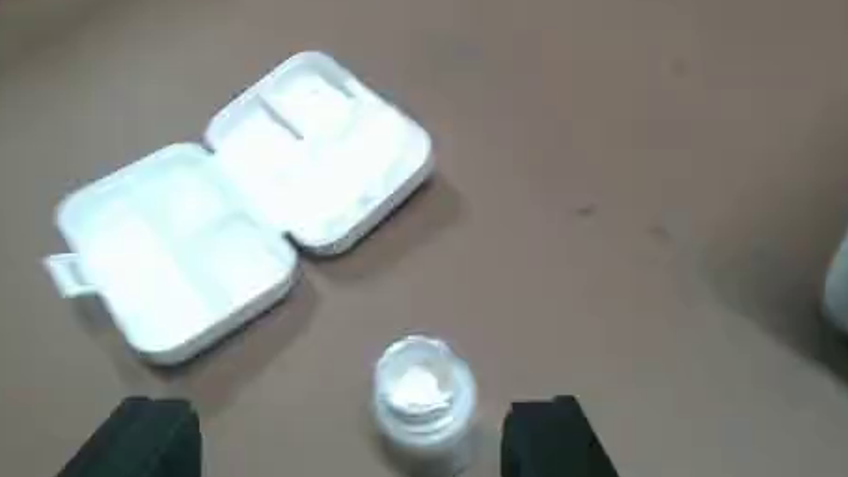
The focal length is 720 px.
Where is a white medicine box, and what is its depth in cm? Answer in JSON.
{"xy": [183, 239], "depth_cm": 32.6}
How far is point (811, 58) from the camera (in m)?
0.354
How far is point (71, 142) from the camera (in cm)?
40.1
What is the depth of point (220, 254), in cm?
31.8
